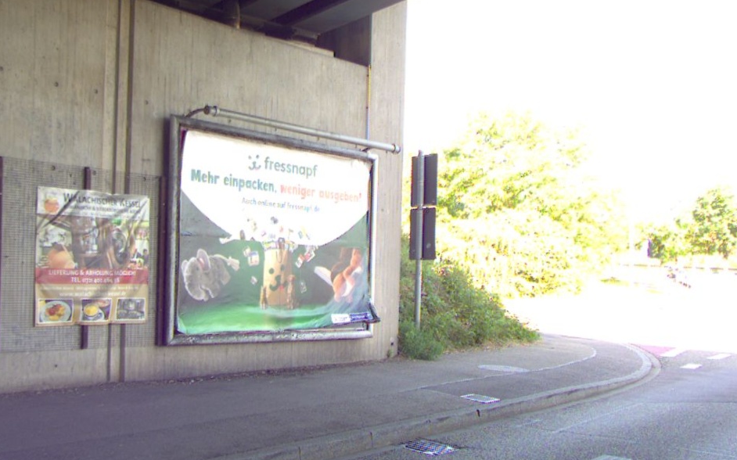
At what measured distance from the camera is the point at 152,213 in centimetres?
918

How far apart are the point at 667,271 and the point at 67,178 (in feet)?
264

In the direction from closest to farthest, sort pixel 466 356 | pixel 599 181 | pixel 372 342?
pixel 372 342 < pixel 466 356 < pixel 599 181

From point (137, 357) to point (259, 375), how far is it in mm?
1612

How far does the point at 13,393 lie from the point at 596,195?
53220mm

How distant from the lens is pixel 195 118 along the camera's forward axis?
9.52m

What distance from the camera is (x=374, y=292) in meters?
12.1

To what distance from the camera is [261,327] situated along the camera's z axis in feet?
33.9

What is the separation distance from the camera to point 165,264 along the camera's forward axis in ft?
30.4

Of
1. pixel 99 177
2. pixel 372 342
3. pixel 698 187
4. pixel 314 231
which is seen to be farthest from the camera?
pixel 698 187

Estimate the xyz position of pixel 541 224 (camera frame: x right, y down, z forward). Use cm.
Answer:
(1074, -24, 5220)

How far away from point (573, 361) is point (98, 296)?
26.7 feet

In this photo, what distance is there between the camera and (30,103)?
26.3 feet

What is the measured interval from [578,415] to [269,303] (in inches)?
158

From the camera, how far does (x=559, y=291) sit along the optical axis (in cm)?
5193

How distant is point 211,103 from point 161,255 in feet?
6.10

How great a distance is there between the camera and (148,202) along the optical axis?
360 inches

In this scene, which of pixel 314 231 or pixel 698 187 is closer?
pixel 314 231

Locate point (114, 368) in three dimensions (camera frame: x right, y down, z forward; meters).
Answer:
(-2.98, 1.56, 8.76)

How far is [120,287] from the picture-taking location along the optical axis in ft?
28.7

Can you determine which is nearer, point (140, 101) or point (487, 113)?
point (140, 101)

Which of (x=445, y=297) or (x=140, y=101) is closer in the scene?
(x=140, y=101)

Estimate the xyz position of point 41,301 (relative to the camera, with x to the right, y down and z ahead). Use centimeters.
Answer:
(-357, 74, 805)
